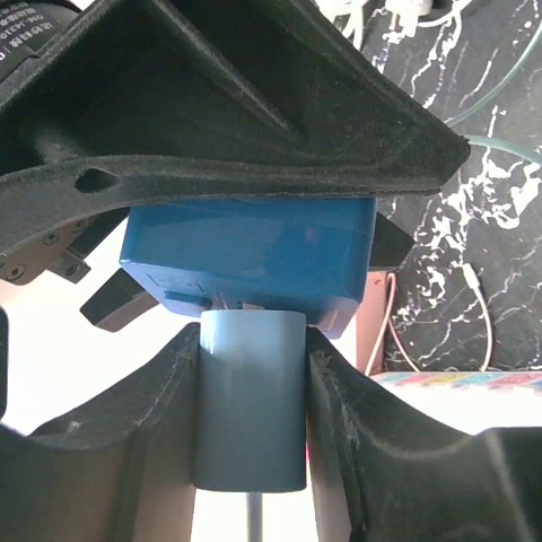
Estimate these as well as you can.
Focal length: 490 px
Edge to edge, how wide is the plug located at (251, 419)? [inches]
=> Best guess: 1.0 in.
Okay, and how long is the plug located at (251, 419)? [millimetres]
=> It's 40 mm long.
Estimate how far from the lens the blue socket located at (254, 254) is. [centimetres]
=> About 11.2 cm.
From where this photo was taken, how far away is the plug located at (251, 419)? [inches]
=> I'd say 4.3 in.
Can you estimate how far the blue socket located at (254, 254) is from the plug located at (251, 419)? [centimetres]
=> Looks like 3.7 cm.
